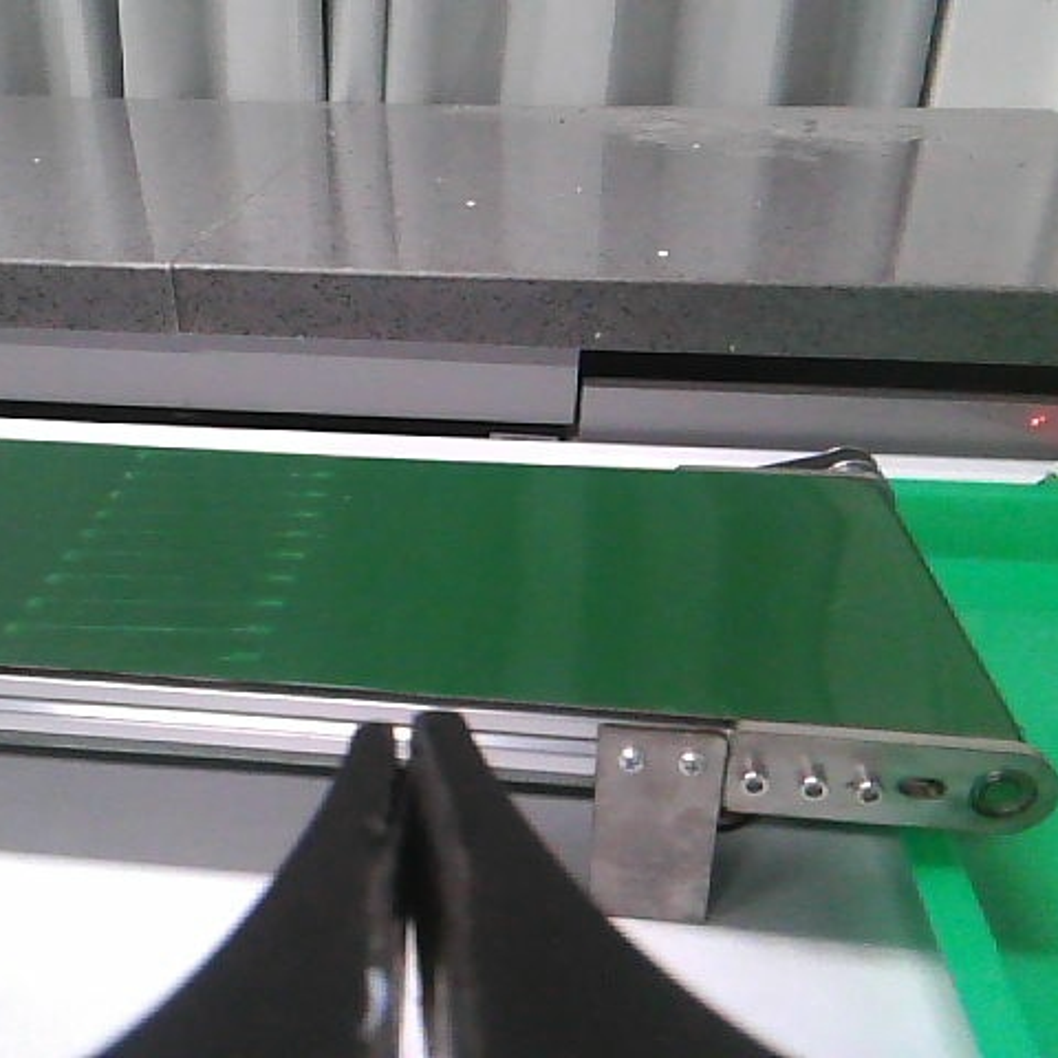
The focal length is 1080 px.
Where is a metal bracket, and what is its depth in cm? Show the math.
Position in the image: (657, 772)
Edges: (594, 818), (715, 825)
Size in the image = sqrt((715 - 594)^2 + (825 - 818)^2) = 121 px
True size ≈ 3.3 cm
Distance from the camera = focal length * true size / size in the image = 1080 * 3.3 / 121 = 29.5 cm
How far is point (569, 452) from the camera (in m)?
0.604
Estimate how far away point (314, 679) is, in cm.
30.8
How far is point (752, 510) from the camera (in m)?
0.394
